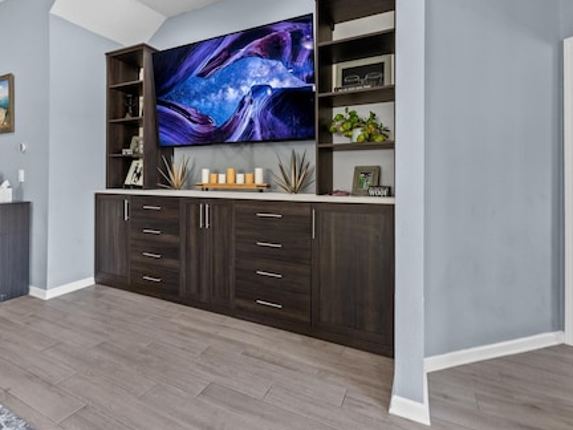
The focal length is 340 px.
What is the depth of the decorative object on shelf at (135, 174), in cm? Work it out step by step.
Opposite edges: (134, 159), (134, 186)
Actual span ≈ 29.0 cm
Apparent span = 186 - 159 = 27 px
Depth = focal length * actual span / apparent span = 340 * 29.0 / 27 = 365.2 cm
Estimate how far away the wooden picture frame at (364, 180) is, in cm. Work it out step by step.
Opposite edges: (365, 165), (365, 195)
Actual span ≈ 23.4 cm
Apparent span = 195 - 165 = 30 px
Depth = focal length * actual span / apparent span = 340 * 23.4 / 30 = 265.2 cm
